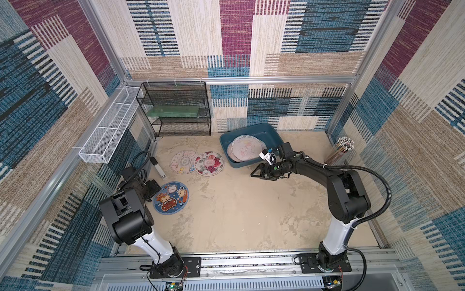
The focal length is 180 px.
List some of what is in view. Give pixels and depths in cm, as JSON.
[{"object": "teal plastic storage box", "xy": [273, 140], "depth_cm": 117.2}]
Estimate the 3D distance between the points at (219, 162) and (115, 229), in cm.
66.8
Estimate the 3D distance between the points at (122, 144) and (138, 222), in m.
0.600
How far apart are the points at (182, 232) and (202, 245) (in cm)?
11.7
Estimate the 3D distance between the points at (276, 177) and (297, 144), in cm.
46.3
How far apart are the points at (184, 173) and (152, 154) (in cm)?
28.0
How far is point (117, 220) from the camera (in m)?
0.473
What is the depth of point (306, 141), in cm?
121.0
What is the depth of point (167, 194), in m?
0.958
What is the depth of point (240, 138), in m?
1.159
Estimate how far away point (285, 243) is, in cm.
80.9
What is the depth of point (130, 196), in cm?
49.8
